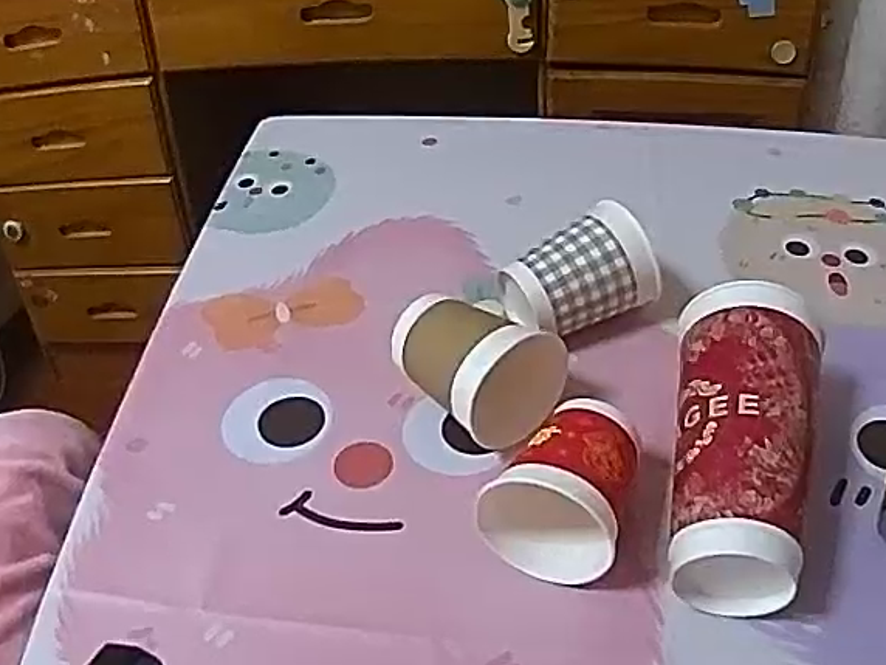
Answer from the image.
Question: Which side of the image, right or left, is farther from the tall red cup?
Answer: Left

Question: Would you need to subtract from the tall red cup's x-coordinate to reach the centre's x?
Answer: Yes

